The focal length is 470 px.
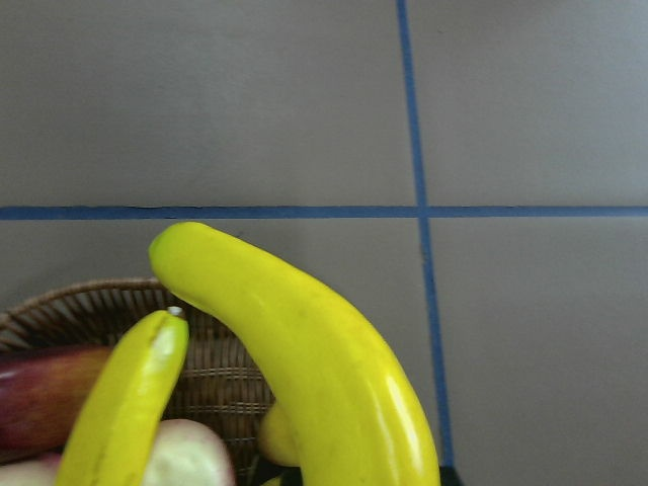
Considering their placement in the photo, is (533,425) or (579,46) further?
(579,46)

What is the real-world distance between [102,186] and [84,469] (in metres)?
0.202

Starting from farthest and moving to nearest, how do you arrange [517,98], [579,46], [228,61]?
1. [579,46]
2. [517,98]
3. [228,61]

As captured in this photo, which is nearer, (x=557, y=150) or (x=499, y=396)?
(x=499, y=396)

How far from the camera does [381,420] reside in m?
0.125

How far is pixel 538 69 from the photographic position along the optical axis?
0.466m

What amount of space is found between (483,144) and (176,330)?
31.6 cm

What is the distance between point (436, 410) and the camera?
0.384 meters

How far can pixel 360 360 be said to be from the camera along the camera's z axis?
5.34 inches

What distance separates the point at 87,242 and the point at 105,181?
0.048 metres

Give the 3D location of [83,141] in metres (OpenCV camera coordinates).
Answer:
(-0.183, -0.076, 0.354)

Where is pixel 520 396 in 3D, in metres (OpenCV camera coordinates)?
(0.169, 0.134, 0.403)

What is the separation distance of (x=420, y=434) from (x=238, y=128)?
1.019 feet

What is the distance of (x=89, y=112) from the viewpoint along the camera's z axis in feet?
1.175

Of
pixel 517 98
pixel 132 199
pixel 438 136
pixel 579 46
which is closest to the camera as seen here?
pixel 132 199

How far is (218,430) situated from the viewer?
335 millimetres

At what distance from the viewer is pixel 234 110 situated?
38.5cm

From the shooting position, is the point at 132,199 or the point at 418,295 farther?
the point at 418,295

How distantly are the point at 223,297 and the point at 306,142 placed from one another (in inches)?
9.88

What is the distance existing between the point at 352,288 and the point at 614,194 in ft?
0.946

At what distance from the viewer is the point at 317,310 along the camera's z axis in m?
0.149

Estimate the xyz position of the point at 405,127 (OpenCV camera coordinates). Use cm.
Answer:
(7.2, -10.3, 42.0)

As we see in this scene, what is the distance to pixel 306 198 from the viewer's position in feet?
1.271
